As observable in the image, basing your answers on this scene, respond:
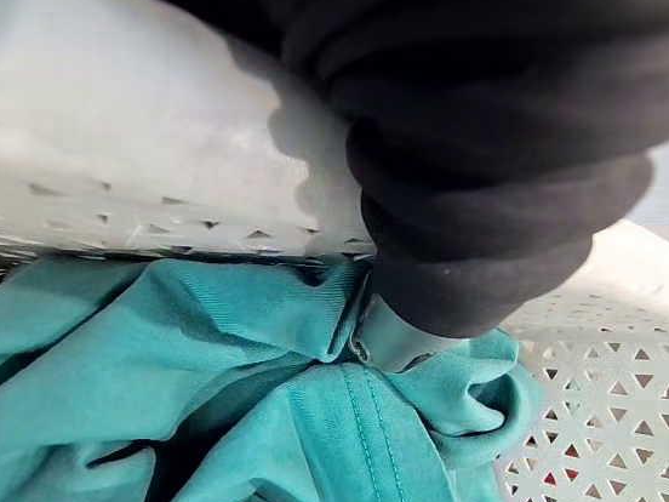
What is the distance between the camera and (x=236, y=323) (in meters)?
0.090

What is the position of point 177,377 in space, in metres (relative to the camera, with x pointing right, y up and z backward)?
(-0.040, -0.032, -0.093)

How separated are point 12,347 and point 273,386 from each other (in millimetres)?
66

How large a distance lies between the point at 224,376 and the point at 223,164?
6.5cm

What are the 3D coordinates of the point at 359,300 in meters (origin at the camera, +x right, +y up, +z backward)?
(0.007, -0.013, -0.097)

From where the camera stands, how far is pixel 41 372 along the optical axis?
8.2cm

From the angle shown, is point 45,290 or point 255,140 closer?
point 255,140

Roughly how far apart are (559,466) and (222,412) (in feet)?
0.525

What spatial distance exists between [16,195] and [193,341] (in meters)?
0.046

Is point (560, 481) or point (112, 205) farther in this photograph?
point (560, 481)

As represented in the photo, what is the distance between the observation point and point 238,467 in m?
0.098

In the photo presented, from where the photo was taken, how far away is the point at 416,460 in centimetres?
11.1

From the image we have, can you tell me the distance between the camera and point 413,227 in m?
0.065

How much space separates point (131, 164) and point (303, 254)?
0.144 feet

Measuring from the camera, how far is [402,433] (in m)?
0.112

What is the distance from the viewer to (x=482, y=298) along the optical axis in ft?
0.238

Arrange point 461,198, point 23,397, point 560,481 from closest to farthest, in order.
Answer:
point 461,198
point 23,397
point 560,481

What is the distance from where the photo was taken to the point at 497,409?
0.143 m

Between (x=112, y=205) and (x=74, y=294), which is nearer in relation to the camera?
(x=112, y=205)

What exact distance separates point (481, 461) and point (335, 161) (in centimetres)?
12.5

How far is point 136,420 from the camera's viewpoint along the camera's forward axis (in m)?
0.088

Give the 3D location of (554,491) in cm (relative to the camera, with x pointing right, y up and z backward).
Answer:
(10.2, -11.1, -16.7)

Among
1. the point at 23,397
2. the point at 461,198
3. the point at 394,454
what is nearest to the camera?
the point at 461,198
